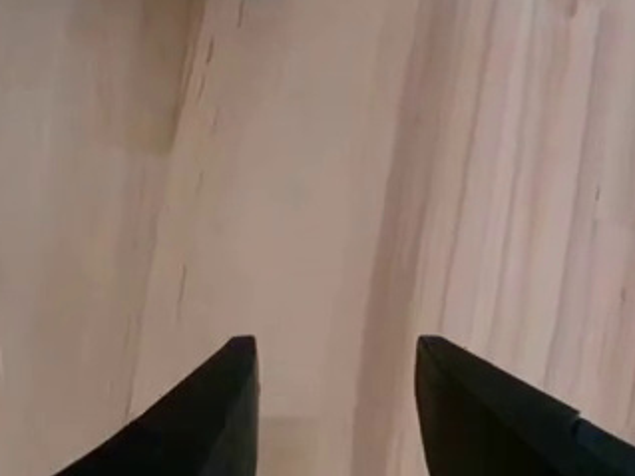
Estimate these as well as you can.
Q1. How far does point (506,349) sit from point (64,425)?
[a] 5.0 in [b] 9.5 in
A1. b

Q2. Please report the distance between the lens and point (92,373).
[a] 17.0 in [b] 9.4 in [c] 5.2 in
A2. b

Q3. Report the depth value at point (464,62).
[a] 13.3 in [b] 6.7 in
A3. a

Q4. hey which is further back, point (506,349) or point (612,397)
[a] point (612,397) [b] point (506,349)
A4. a

